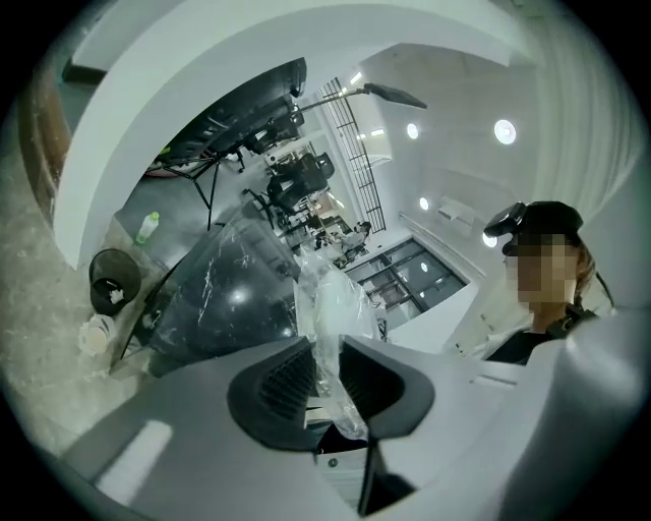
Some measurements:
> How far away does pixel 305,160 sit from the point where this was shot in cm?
That's 158 centimeters.
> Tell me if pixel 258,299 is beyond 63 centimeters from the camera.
no
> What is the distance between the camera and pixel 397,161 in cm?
Roughly 542 centimeters.
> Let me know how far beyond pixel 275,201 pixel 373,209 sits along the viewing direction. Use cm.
489 centimeters, approximately.
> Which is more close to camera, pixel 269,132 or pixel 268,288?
I'd say pixel 268,288.
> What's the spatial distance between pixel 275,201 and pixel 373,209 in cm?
Roughly 588 centimeters.
